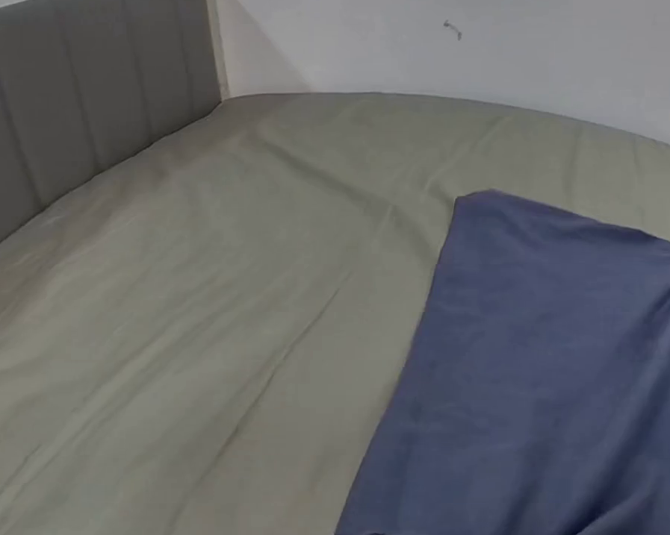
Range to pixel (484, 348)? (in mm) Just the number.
275
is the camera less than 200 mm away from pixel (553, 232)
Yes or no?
no
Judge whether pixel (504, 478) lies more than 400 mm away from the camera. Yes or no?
no
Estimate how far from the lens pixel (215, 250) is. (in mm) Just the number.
416
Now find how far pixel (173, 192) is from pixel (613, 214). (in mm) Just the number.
570
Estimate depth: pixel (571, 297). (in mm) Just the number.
310
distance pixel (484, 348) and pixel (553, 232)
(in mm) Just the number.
189
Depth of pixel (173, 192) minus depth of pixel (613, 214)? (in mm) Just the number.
104
